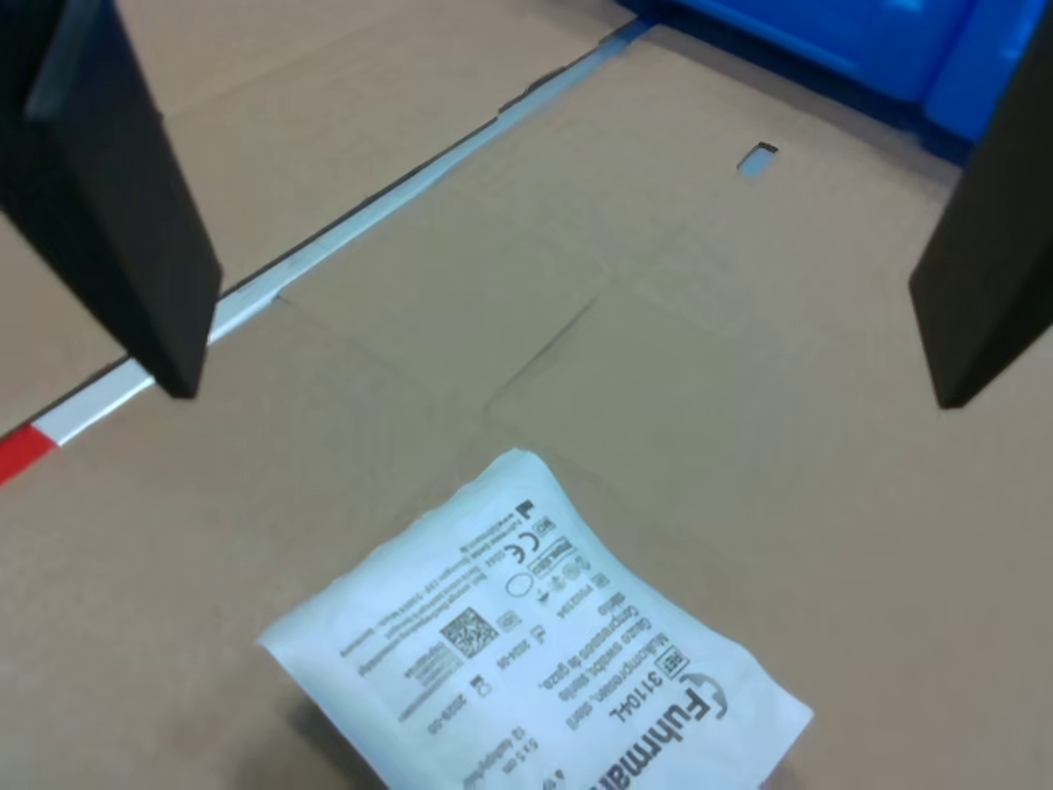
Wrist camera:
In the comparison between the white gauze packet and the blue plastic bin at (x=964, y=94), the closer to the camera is the white gauze packet.
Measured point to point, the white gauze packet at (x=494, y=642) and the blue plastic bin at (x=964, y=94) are three hundred sixteen millimetres apart.
